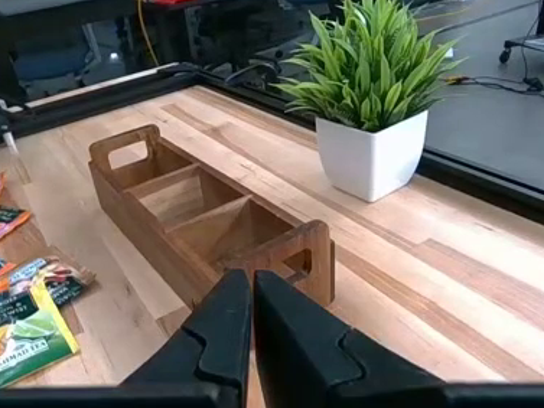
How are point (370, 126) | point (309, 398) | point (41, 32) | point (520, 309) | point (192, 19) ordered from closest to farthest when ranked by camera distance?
point (309, 398), point (520, 309), point (370, 126), point (41, 32), point (192, 19)

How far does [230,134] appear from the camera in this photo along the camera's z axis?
0.574m

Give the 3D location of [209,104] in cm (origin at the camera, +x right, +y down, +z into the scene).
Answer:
(-9.2, -14.6, 67.9)

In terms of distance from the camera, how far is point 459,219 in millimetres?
381

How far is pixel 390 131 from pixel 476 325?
0.156 meters

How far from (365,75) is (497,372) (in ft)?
0.700

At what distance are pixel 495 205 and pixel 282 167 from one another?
0.194 metres

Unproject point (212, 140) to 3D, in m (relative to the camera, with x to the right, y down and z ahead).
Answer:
(-0.072, -0.077, 0.561)

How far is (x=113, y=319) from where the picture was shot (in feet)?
1.002

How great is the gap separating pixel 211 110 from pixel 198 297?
0.416m

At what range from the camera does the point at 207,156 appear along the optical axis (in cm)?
52.5

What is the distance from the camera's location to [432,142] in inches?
98.13

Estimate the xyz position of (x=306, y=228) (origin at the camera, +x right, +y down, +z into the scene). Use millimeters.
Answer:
(19, 14, 274)

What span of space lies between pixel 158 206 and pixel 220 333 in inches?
12.64

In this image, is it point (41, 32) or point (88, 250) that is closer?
point (88, 250)

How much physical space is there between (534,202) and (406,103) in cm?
12.0

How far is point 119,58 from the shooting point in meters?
3.127

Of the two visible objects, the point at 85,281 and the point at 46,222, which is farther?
the point at 46,222

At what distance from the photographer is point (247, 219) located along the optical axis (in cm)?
34.0

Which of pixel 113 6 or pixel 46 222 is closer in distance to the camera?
pixel 46 222

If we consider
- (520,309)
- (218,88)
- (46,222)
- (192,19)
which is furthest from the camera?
(192,19)

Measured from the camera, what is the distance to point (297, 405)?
0.231 ft

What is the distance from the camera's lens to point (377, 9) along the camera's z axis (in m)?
0.358
